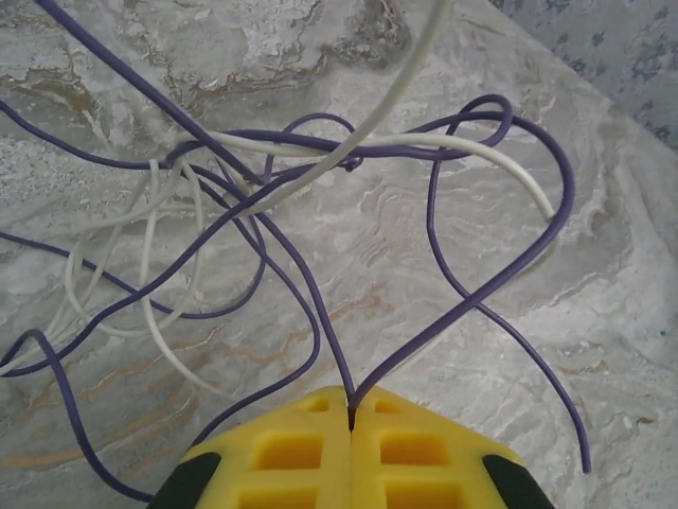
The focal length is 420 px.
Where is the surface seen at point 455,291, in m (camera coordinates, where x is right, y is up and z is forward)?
(0.055, -0.018, 0.206)

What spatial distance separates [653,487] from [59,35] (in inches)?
13.79

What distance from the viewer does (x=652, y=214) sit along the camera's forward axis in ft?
1.039

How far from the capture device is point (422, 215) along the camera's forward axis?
22.4 cm

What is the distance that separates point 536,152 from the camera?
0.984 feet

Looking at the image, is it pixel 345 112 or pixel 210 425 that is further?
pixel 345 112

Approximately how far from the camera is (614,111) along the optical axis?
387 millimetres

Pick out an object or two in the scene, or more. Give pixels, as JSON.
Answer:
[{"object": "purple cable", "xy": [498, 281]}]

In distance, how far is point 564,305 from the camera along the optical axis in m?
0.230

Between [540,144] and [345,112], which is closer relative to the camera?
[345,112]

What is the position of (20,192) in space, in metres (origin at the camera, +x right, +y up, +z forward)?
(-0.121, 0.023, 0.153)

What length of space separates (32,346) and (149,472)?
0.055 meters

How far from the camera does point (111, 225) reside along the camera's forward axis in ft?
0.515

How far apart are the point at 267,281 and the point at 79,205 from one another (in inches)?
3.06

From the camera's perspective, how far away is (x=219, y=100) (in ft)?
0.698

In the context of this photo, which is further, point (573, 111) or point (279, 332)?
point (573, 111)

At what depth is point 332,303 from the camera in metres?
0.178

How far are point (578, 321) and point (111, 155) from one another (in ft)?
0.811
